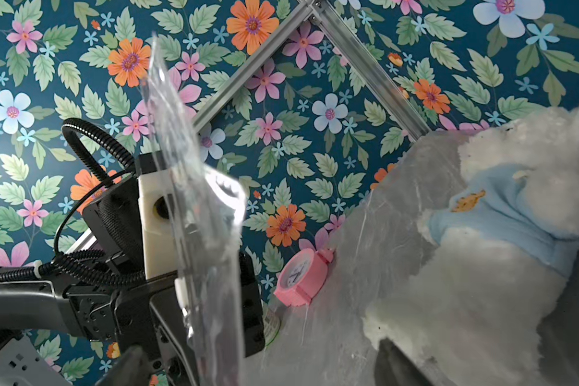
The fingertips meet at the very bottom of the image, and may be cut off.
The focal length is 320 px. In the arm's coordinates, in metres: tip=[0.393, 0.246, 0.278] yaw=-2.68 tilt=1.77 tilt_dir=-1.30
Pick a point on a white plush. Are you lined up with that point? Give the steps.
White plush: at (500, 257)
Going straight down, the gripper lands: below the picture
Gap right in the picture: about 0.125 m
Gap up in the picture: about 0.178 m
Picture right, in the arm's axes = (cos(yaw), sin(yaw)) = (cos(-2.68), sin(-2.68)) = (-0.895, -0.445)
Picture up, in the arm's axes = (-sin(yaw), cos(yaw)) = (0.445, -0.895)
Move = gap right * picture right + gap up * picture up = 0.125 * (-0.895, -0.445) + 0.178 * (0.445, -0.895) = (-0.033, -0.215) m
Target = tip + move = (0.393, 0.246) + (-0.033, -0.215) = (0.360, 0.031) m
Distance to move = sqrt((-0.033)^2 + (-0.215)^2) = 0.218 m
Lined up (within 0.02 m)? 0.218 >= 0.02, so no
